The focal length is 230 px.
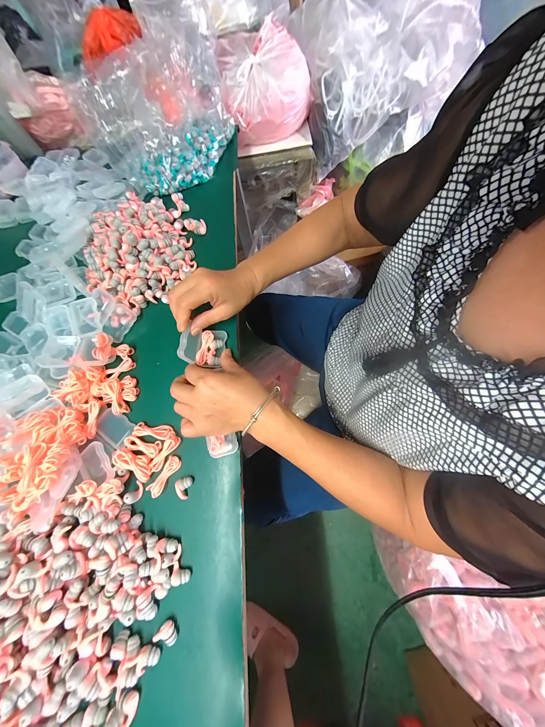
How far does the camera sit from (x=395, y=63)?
1.772 feet

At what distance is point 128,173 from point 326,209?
1.303 ft

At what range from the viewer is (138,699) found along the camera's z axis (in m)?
0.225

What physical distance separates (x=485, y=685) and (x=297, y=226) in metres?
0.892

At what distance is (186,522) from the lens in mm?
277

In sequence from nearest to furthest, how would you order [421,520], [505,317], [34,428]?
1. [505,317]
2. [421,520]
3. [34,428]

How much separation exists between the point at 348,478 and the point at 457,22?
109.4 centimetres

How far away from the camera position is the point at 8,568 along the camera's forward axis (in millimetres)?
240

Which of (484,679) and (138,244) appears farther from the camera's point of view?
(484,679)

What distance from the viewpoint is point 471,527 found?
18.0cm

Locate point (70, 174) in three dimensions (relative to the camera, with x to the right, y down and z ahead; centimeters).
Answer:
(-41.4, -38.8, 48.2)

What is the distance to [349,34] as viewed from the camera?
53.4 cm

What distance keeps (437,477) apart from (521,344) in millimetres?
130

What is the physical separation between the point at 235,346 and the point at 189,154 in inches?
15.65

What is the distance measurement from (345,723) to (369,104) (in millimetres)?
1606

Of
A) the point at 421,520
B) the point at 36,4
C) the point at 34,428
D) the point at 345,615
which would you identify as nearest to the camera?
the point at 421,520

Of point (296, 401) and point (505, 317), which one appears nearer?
point (505, 317)

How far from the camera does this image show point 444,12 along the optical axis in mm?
567

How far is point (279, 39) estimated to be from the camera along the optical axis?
0.491 meters

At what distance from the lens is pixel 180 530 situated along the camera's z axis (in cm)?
27.5

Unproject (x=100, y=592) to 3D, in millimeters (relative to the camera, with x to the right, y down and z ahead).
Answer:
(-184, 244, 250)

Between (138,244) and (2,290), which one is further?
(2,290)

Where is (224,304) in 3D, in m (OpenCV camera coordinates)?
(-0.062, -0.076, 0.305)
